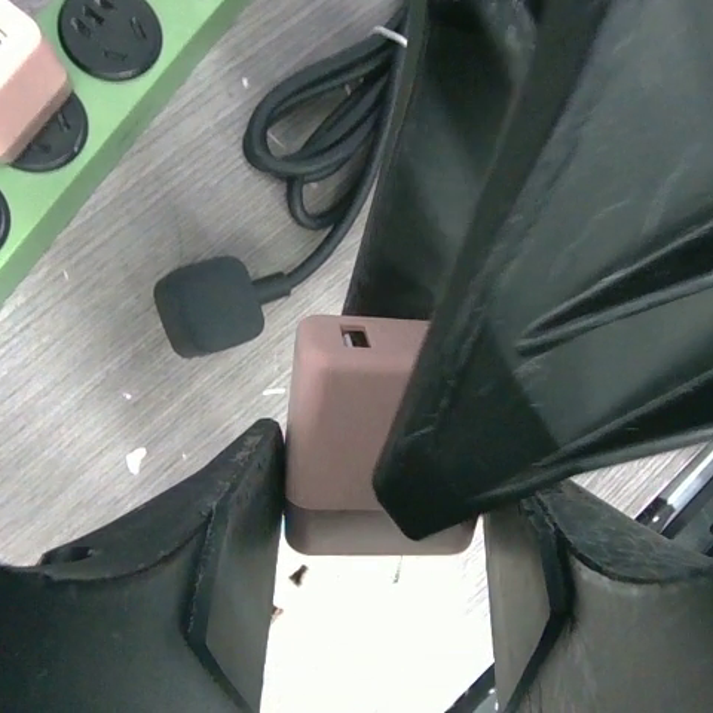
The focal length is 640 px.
the black plug seen at column 207, row 297 - width = 3.4 centimeters.
the black plug seen at column 207, row 297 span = 5.3 centimeters.
